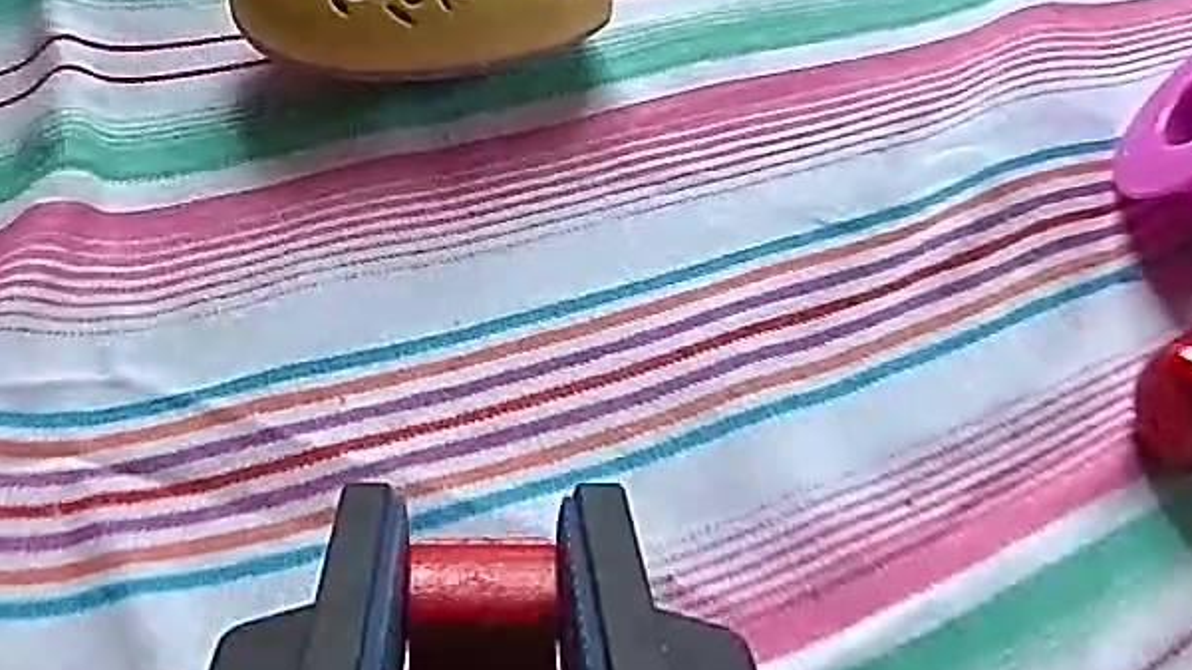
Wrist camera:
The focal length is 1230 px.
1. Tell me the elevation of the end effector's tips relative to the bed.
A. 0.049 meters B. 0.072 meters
A
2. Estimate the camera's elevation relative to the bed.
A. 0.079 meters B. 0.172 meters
B
